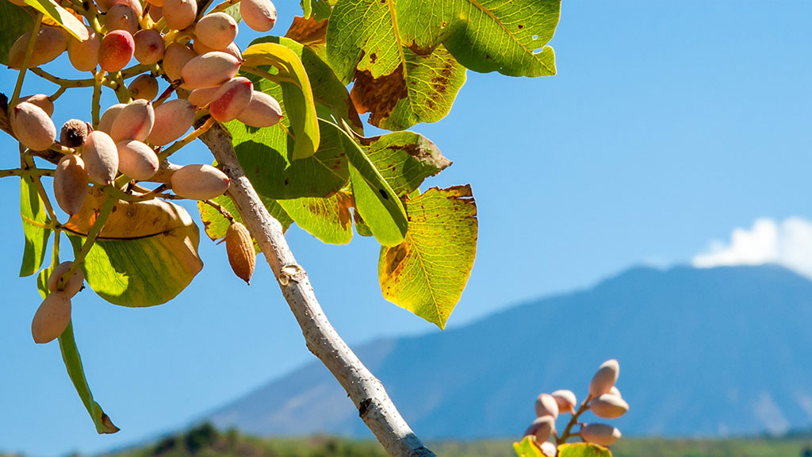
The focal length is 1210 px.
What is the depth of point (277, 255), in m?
0.390
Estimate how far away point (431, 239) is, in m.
0.481
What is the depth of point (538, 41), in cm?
43.0
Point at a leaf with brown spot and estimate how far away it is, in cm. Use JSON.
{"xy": [433, 254], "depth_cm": 48.3}
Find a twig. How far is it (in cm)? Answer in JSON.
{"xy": [187, 139], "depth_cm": 37.4}
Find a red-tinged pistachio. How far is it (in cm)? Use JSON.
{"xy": [240, 251], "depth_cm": 40.7}
